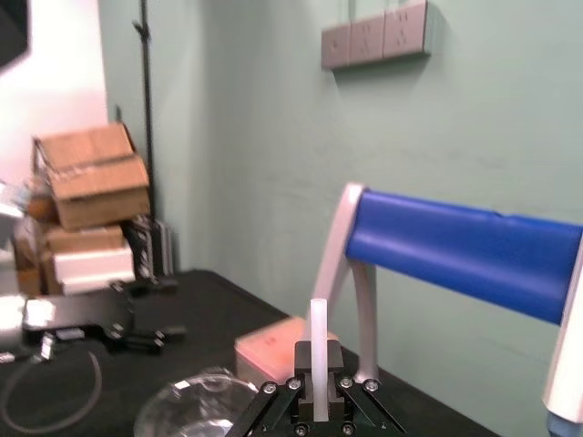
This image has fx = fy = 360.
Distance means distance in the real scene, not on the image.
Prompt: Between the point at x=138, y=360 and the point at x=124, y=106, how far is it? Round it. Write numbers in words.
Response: One hundred ninety-one centimetres

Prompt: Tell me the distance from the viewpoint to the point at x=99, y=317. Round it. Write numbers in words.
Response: Thirty-seven centimetres

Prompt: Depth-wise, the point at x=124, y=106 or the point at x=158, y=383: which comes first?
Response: The point at x=158, y=383

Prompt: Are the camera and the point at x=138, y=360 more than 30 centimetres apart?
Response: Yes

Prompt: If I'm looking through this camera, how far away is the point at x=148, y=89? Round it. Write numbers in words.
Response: One hundred five centimetres

